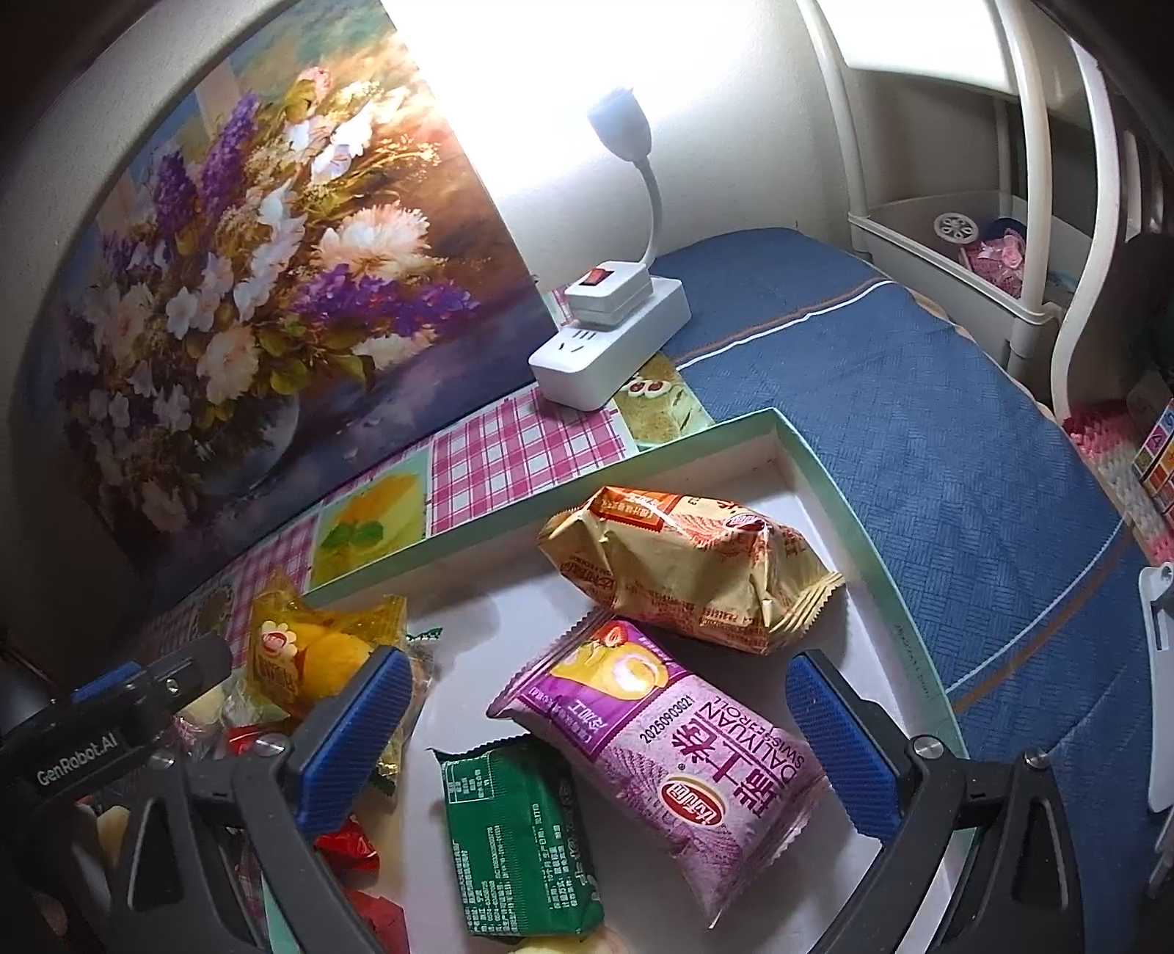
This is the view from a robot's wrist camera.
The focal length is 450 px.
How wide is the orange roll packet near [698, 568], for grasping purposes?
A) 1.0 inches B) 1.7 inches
B

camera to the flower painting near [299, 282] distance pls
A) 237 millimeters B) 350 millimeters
A

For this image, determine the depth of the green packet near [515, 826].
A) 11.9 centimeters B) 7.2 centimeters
A

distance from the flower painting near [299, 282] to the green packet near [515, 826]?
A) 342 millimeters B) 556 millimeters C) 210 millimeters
A

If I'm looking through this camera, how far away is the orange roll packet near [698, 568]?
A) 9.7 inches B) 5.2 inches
B

